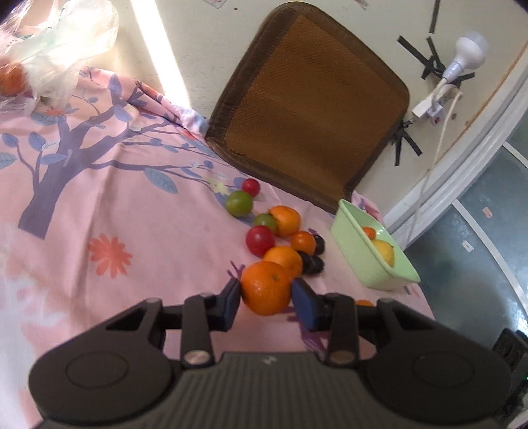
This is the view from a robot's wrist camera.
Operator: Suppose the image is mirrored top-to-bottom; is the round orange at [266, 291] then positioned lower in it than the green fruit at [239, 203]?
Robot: no
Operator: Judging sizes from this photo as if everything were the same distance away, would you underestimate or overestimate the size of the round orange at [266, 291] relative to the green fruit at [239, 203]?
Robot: overestimate
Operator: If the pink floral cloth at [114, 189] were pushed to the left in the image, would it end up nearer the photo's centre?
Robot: no
